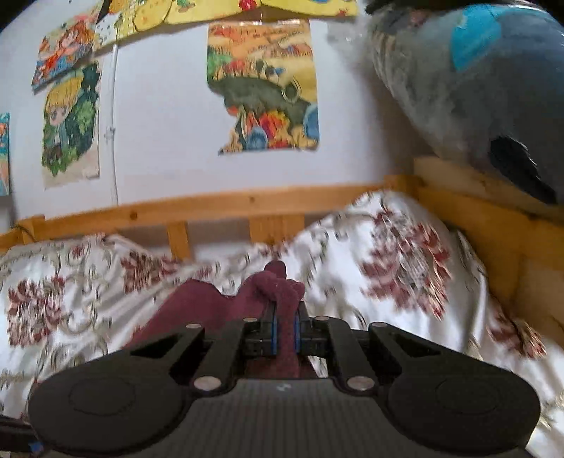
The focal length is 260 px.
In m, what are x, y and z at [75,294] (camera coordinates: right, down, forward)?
(-0.435, 0.104, 0.408)

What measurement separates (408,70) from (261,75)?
13.46 inches

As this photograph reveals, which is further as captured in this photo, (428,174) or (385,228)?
(428,174)

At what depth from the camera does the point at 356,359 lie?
68 mm

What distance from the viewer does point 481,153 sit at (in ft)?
0.811

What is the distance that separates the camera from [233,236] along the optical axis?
0.582 m

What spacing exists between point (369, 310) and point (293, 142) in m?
0.426

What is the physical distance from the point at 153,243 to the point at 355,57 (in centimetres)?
67.8

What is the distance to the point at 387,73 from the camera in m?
0.403

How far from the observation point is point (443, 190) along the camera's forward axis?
44.3 centimetres

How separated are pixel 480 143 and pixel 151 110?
0.682 m

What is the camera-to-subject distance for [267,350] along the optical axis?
8.7cm

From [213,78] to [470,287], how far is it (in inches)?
26.44

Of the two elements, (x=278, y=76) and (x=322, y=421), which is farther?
(x=278, y=76)

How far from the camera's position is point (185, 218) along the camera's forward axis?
0.545 meters

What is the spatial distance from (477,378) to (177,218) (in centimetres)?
58.1

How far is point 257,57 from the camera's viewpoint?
1.676ft

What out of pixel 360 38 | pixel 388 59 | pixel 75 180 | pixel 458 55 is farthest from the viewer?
pixel 75 180

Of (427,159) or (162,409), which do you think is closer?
(162,409)

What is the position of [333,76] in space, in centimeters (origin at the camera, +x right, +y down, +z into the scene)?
(11.7, -40.5, 53.3)

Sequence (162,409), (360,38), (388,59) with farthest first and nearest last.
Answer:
1. (360,38)
2. (388,59)
3. (162,409)

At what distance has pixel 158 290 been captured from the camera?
1.507ft

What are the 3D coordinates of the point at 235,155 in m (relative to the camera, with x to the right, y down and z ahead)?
(-0.114, -0.206, 0.580)
